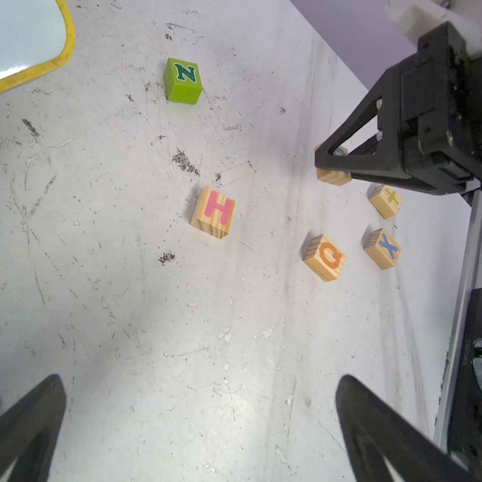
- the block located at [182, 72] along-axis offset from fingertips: 0.219 metres
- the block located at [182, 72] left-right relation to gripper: left
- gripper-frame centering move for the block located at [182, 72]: 0.019 metres to the left, 0.102 metres up
